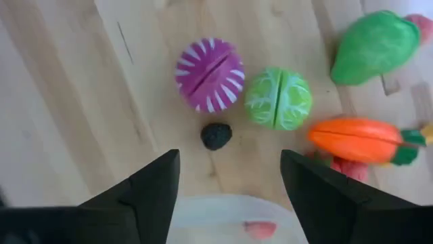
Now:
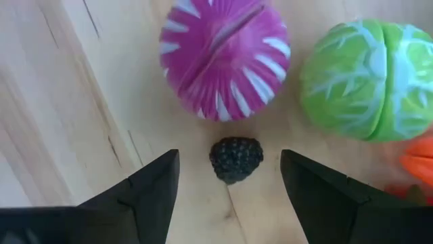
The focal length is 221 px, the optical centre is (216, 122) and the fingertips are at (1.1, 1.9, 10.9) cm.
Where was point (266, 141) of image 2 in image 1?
[234, 125]
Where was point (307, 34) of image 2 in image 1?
[255, 65]
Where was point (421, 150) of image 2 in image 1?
[316, 128]
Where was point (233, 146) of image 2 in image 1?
[215, 127]
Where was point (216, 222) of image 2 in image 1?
[204, 178]
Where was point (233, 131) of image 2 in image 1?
[215, 118]
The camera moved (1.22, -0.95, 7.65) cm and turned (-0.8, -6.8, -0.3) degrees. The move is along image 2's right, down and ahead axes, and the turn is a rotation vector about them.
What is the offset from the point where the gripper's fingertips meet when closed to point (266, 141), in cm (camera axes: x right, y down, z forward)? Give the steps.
In image 1: (234, 125)
Lens distortion: small
Corrected for the turn = (234, 125) rotated by (0.8, 6.8, 0.3) degrees = (261, 122)
Shift in y = 122 - 141 = -19 px
Pixels from centre = 122 - 122 = 0 px
Depth = (focal length * move down - pixels from centre * move ahead) / shift = (221 * (-0.95) - 0 * 7.65) / (-19) = (-209.95 - 0) / (-19) = -209.95 / (-19) = 11.0 cm
Right of the camera = (x - centre x) * depth / focal length = (266 - 216) * 11.0 / 221 = 2.5 cm
Down from the camera = (y - centre y) * depth / focal length = (141 - 122) * 11.0 / 221 = 0.9 cm
From the fingertips = (right, down, depth) - fingertips = (2.5, 0.9, 11.0) - (1.1, 1.9, 10.9) = (1.4, -1.0, 0.1) cm
Is that point where the fingertips would close? maybe
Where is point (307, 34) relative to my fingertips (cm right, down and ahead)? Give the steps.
In image 1: (255, 65)
Lens distortion: small
Corrected for the turn = (255, 65) rotated by (0.8, 6.8, 0.3) degrees = (283, 60)
Shift in y = 60 - 34 = 26 px
Pixels from centre = 60 - 122 = -62 px
Depth = (focal length * move down - pixels from centre * move ahead) / shift = (221 * (-0.95) - (-62) * 7.65) / 26 = (-209.95 - (-474.3)) / 26 = 264.35 / 26 = 10.2 cm
Right of the camera = (x - centre x) * depth / focal length = (307 - 216) * 10.2 / 221 = 4.2 cm
Down from the camera = (y - centre y) * depth / focal length = (34 - 122) * 10.2 / 221 = -4.1 cm
From the fingertips = (right, down, depth) - fingertips = (4.2, -4.1, 10.2) - (1.1, 1.9, 10.9) = (3.1, -6.0, -0.7) cm
Is that point where the fingertips would close? no
